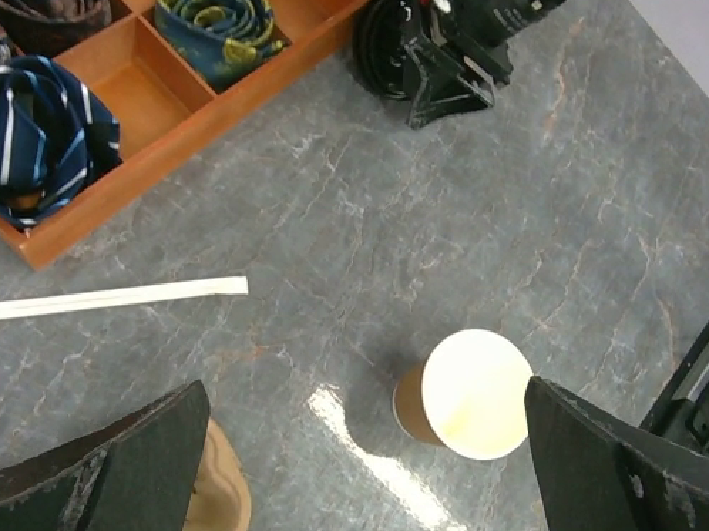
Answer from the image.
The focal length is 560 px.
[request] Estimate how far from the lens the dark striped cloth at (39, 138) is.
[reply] It's about 13 inches away.
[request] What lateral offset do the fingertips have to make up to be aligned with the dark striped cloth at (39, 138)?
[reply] Looks like 8 inches left.
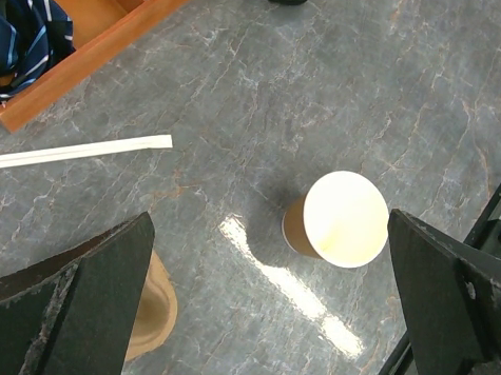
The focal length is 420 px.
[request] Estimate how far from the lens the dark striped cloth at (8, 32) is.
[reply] It's about 13 inches away.
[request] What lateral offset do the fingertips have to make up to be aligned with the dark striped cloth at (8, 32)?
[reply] Looks like 8 inches left.
